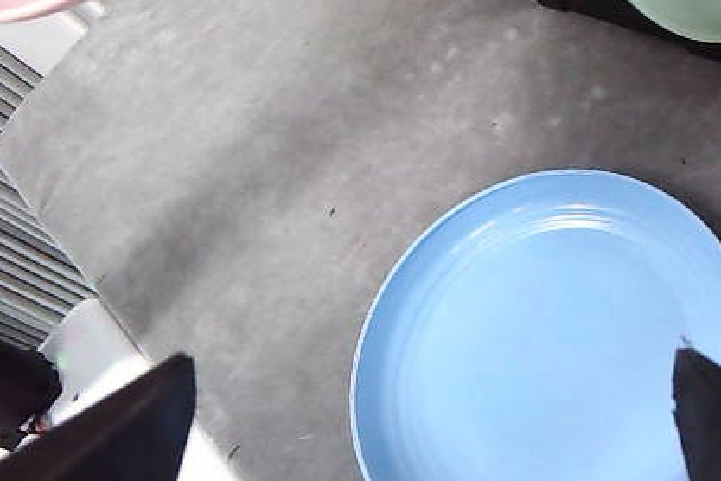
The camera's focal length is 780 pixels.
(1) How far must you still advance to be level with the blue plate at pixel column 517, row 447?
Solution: 18.8 centimeters.
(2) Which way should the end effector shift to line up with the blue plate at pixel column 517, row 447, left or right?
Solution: Right.
